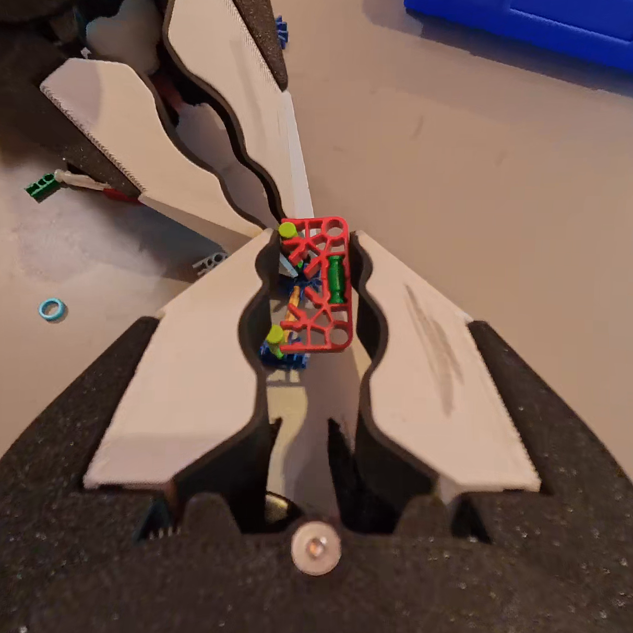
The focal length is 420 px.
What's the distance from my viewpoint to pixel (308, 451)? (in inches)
6.7 inches
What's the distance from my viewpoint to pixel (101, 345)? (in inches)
6.9 inches
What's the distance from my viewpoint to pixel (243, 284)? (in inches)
4.2 inches
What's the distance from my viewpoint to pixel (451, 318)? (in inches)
3.8 inches
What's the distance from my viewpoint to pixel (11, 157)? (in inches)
7.9 inches
